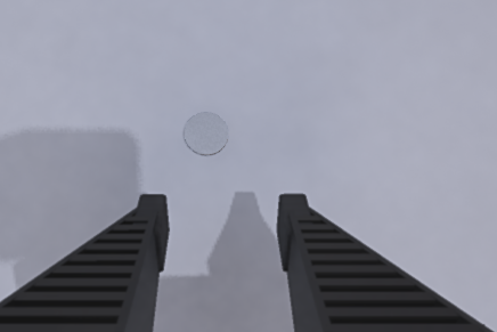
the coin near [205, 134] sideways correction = left by 0.7 centimeters
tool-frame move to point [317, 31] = right by 4.3 centimeters / up by 2.9 centimeters / forward by 8.9 centimeters
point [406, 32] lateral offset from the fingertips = right by 8.5 centimeters
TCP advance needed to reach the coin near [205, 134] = 4.7 centimeters
